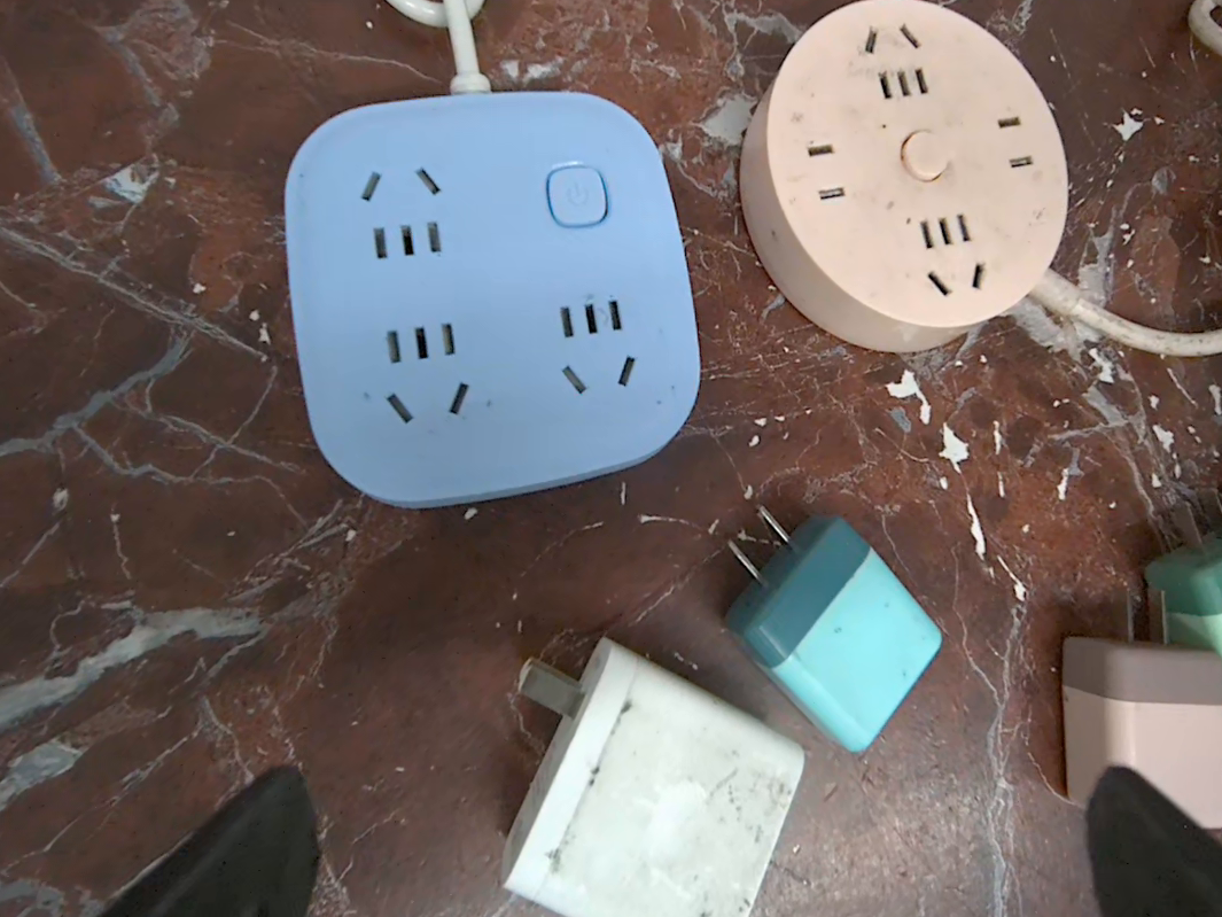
Operator: Which way, left or right, should the blue square power strip at (493,310) be dragged across the image to reach the round power strip at (907,181)?
Robot: Right
Operator: Is the round power strip at (907,181) narrow enough for gripper fingers that max out at 40 mm? Reply YES or NO.
Robot: NO
Operator: Is the blue square power strip at (493,310) too wide for the fingers, given they open to 240 mm? Reply YES or NO.
Robot: NO
